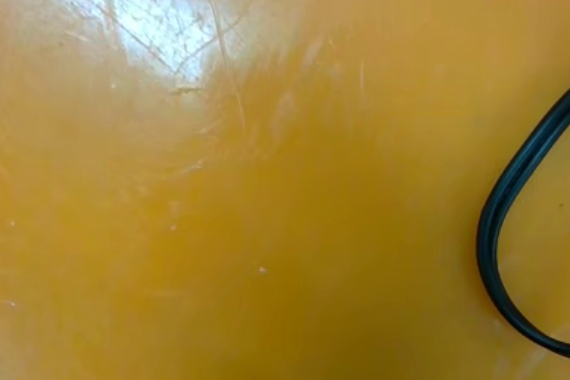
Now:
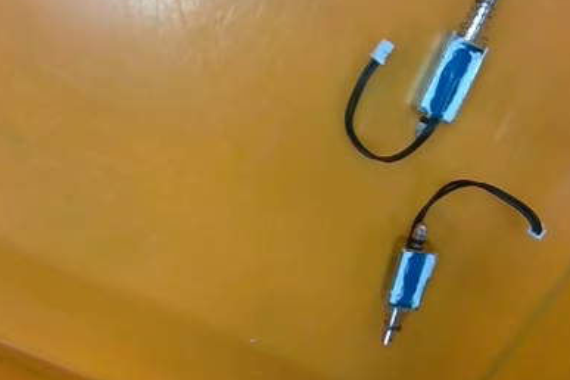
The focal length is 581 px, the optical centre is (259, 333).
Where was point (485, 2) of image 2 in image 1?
out of view
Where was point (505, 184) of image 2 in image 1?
out of view
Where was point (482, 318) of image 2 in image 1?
out of view
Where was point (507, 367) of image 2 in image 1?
out of view
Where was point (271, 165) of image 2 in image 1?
[250, 310]
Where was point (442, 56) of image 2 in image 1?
out of view
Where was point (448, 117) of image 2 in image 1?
out of view
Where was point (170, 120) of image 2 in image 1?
out of view
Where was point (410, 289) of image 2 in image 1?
out of view
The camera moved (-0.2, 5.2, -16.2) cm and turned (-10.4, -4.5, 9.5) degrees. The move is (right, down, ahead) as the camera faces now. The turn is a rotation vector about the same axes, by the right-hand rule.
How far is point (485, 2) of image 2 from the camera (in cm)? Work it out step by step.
In image 1: out of view, so can't triangulate
Estimated depth ~ 21.3 cm
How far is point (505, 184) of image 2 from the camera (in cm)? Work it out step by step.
In image 1: out of view, so can't triangulate
Estimated depth ~ 24.9 cm
